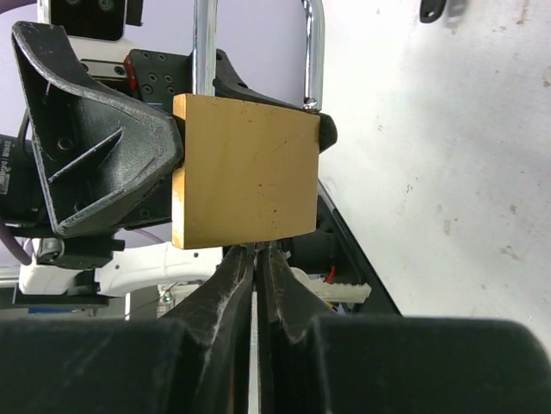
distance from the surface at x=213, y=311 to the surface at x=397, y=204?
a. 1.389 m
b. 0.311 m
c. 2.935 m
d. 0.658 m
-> b. 0.311 m
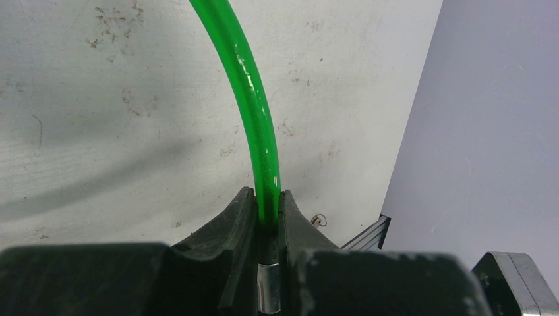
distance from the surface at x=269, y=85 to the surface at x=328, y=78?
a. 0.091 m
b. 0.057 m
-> a. 0.091 m
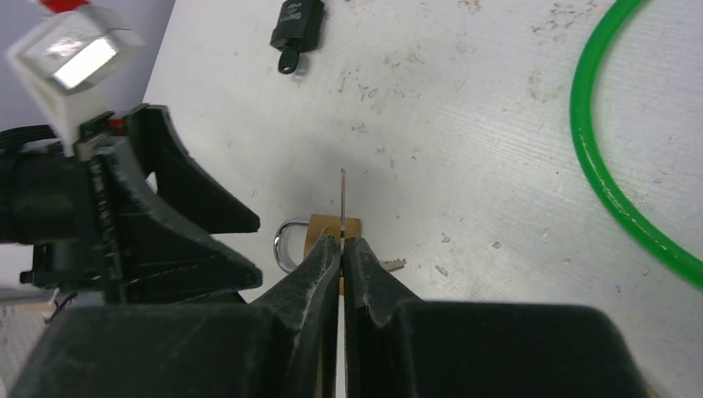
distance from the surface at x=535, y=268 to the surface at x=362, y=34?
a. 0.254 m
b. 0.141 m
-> a. 0.254 m
